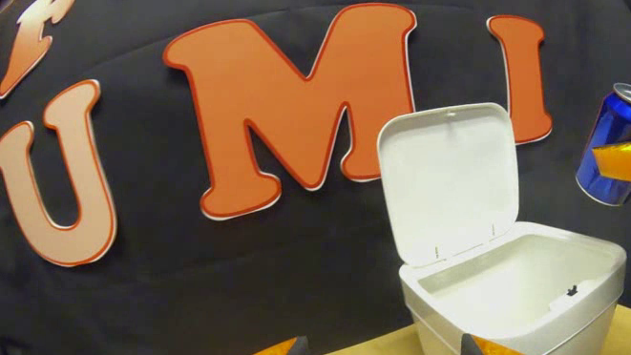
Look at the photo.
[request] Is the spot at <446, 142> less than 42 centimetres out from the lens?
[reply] yes
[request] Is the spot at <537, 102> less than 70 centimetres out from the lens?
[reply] yes
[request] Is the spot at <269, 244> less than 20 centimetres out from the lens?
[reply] no
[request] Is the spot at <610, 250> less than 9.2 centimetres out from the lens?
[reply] no
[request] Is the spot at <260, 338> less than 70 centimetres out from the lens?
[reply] yes
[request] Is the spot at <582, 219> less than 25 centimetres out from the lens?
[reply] no
